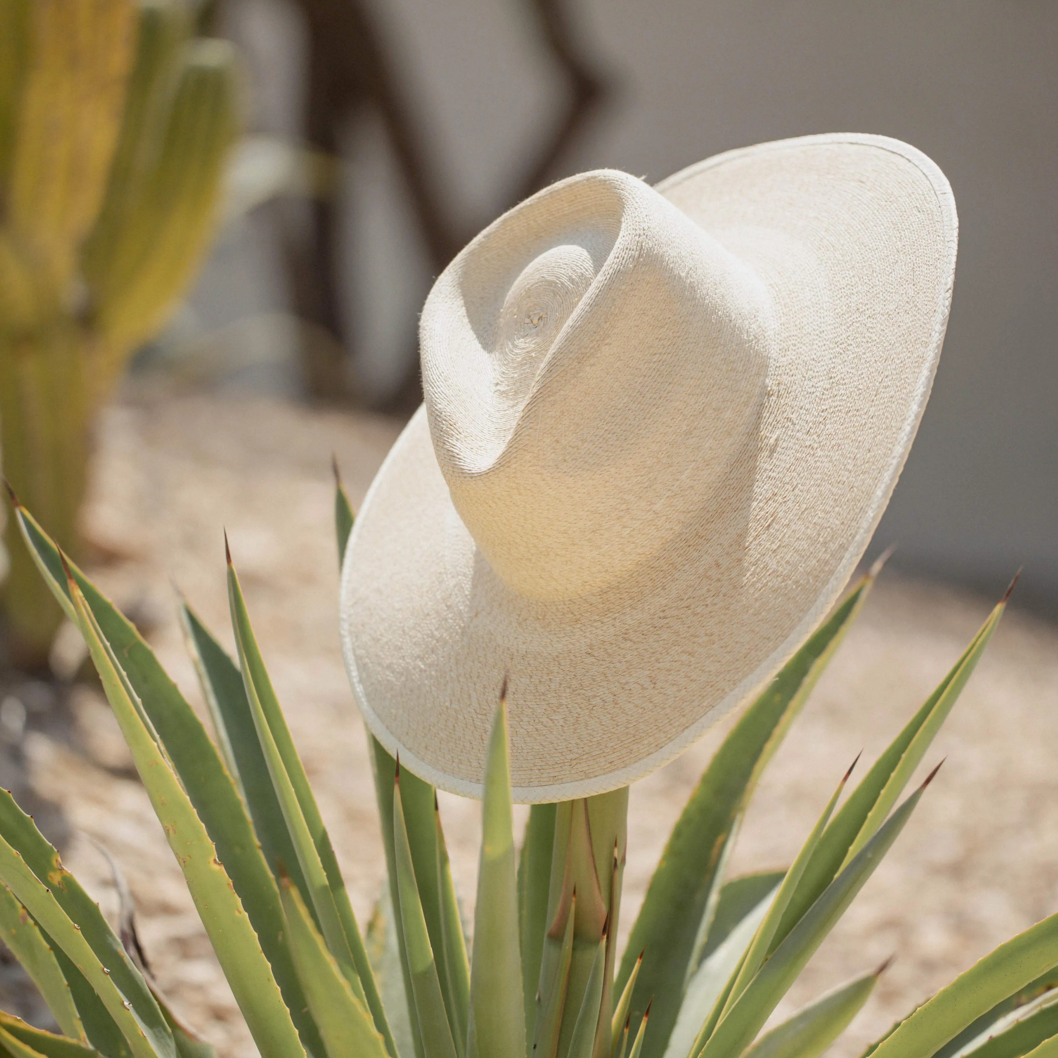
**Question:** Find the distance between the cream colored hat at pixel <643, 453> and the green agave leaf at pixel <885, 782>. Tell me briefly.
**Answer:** It comes to 9.4 inches.

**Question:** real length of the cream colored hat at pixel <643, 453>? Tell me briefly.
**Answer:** Approximately 13.9 inches.

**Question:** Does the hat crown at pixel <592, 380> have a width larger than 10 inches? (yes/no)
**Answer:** No

